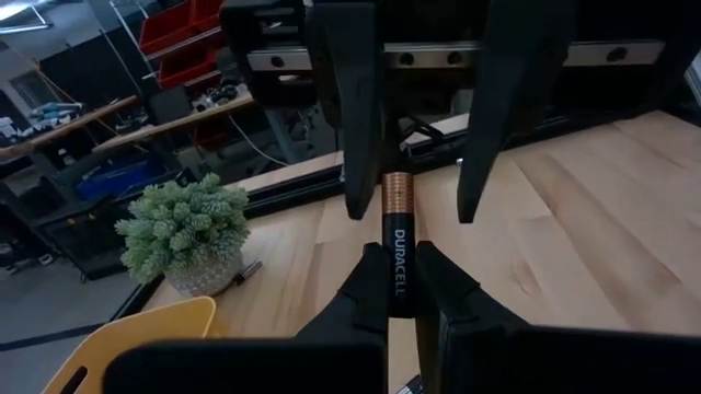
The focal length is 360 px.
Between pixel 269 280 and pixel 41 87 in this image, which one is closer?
pixel 269 280

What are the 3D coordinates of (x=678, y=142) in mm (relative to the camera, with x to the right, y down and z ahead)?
(365, -64, 393)

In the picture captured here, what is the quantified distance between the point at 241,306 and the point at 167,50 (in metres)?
3.456

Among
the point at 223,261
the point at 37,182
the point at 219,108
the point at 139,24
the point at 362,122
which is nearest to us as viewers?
the point at 362,122

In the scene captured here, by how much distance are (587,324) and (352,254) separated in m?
0.242

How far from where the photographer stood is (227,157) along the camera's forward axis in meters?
3.442

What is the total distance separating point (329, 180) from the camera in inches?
23.36

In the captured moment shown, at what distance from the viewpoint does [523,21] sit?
0.117 meters

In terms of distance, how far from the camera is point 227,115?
8.861ft

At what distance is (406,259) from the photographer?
0.095 metres

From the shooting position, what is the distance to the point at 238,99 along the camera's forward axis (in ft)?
8.027

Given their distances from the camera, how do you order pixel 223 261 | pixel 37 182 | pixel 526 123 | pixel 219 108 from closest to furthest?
1. pixel 526 123
2. pixel 223 261
3. pixel 219 108
4. pixel 37 182

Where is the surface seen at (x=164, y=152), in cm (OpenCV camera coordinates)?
(-169.1, -42.7, 317.7)

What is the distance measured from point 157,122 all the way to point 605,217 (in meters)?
2.991

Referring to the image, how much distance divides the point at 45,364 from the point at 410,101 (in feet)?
8.478

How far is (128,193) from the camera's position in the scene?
2304mm

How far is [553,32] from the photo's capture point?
118 mm

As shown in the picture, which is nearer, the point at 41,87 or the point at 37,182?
the point at 37,182

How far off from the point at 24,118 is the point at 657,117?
4350 millimetres

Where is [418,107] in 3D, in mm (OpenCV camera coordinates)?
(32, -44, 170)

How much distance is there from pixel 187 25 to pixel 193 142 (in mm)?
1024

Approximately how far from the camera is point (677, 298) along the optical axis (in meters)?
0.252

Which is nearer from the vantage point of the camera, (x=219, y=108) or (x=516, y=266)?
(x=516, y=266)
